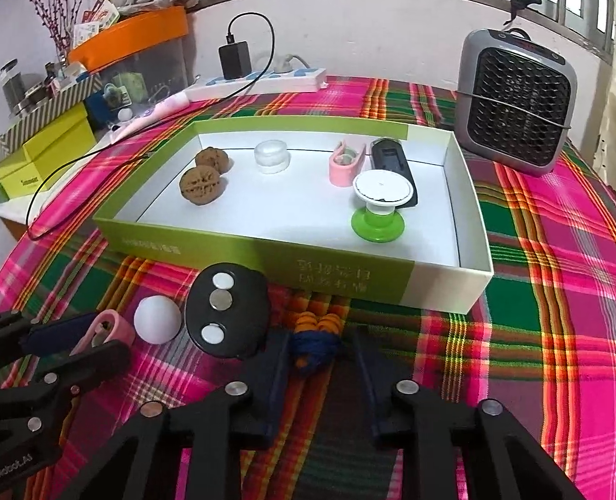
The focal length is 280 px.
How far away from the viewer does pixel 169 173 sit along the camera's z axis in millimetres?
228

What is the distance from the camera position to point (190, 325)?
11.5 cm

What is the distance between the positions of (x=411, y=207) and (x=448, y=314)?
83mm

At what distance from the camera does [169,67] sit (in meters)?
0.471

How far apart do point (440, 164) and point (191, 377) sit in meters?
0.237

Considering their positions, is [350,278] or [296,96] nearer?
[350,278]

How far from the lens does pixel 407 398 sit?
0.066 meters

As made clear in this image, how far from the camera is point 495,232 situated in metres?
0.165

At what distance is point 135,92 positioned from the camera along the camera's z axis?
1.406 ft

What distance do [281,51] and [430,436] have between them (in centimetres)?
63.7

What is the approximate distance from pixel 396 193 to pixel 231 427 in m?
0.132

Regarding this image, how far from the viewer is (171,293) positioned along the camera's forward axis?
152mm

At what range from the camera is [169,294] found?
15.2cm

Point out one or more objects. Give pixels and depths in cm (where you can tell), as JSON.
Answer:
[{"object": "black disc", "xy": [227, 311], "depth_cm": 12.1}, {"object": "orange-and-navy cord knot", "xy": [317, 343]}, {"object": "green-and-white knob", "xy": [379, 206], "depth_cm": 14.9}, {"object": "box", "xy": [273, 263], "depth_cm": 13.3}, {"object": "table", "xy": [549, 277], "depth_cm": 13.4}, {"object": "pink clip", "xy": [345, 165], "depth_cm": 20.2}]

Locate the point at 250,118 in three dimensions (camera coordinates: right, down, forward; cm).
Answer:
(-5.2, -11.9, 23.1)

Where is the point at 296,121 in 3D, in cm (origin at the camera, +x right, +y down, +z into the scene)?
(-1.0, -11.0, 22.4)

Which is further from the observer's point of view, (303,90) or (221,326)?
(303,90)

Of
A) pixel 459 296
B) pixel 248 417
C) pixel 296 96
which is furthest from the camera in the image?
pixel 296 96
